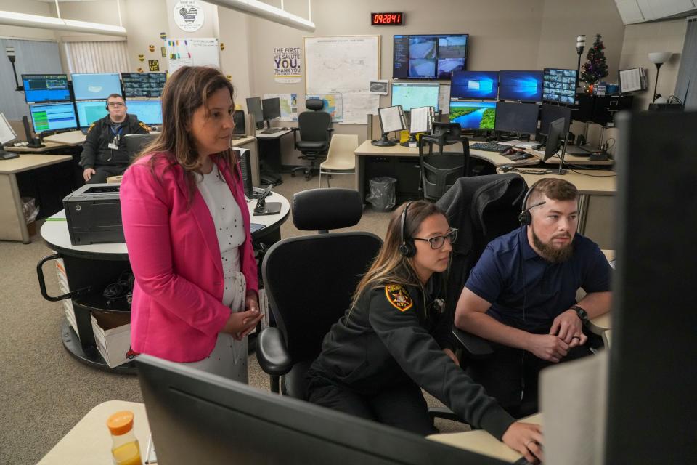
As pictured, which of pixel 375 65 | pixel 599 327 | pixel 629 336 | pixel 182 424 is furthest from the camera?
pixel 375 65

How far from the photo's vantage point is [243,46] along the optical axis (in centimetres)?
699

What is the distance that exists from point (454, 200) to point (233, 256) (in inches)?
37.2

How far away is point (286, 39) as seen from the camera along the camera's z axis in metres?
7.14

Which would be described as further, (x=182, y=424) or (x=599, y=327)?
(x=599, y=327)

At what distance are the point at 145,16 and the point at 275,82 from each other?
2471mm

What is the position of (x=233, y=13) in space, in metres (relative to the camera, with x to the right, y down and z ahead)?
(-1.66, -3.17, 6.82)

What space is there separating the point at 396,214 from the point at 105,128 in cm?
409

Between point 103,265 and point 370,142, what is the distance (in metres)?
3.55

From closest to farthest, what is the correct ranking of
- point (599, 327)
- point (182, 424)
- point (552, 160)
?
point (182, 424) < point (599, 327) < point (552, 160)

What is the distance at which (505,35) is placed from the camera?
645cm

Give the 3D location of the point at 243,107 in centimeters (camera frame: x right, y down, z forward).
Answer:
(-155, -185, 698)

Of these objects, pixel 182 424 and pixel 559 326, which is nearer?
pixel 182 424

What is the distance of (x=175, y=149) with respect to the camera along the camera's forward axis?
1.34 meters

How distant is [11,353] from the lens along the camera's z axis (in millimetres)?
2795

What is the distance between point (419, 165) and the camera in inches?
215

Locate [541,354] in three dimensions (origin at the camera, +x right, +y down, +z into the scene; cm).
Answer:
(69, 44, 170)

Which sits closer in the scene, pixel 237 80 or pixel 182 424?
pixel 182 424

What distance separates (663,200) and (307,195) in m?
1.54

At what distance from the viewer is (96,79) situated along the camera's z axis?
5.58m

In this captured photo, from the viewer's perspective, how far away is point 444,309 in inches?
65.1

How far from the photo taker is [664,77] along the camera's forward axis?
4254 millimetres

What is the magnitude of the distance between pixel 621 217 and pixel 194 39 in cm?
760
